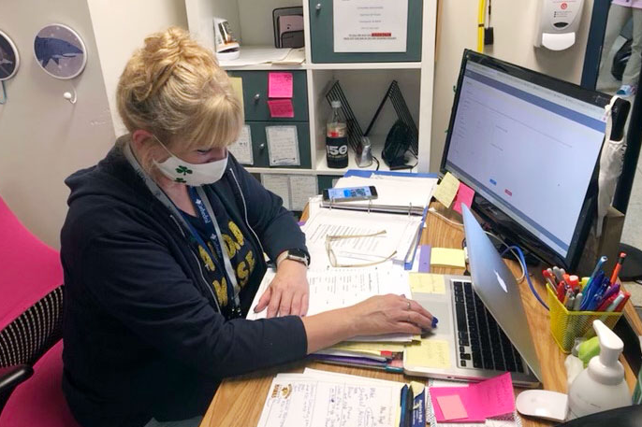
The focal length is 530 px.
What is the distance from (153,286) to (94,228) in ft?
0.48

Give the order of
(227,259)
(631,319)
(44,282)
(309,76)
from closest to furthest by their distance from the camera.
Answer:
(631,319)
(227,259)
(44,282)
(309,76)

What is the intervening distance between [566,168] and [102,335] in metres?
0.97

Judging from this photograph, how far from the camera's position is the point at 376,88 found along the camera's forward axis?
2262mm

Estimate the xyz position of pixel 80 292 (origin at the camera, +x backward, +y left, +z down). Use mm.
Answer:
(-1008, 468, 154)

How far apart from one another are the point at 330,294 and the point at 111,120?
100 centimetres

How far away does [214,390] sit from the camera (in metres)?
1.13

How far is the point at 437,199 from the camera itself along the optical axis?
150 centimetres

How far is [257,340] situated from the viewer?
925mm

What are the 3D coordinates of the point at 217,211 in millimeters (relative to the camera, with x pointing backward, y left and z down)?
(-1223, 242, -4)

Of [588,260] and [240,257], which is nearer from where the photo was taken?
[588,260]

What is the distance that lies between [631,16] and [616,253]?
2383 mm

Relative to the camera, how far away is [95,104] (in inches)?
64.9

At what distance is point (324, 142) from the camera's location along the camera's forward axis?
2.21m

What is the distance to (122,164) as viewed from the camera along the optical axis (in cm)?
101

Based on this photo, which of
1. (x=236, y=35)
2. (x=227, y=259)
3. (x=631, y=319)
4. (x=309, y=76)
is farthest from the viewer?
(x=236, y=35)

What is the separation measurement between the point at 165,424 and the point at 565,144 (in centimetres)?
101

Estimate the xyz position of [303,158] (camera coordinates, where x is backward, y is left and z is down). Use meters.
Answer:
(-2.03, 0.07, -0.21)

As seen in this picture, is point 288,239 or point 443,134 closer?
point 288,239

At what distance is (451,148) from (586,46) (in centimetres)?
110

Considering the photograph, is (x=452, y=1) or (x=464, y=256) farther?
(x=452, y=1)

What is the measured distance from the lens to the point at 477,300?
3.51 ft

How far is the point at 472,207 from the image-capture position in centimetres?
138
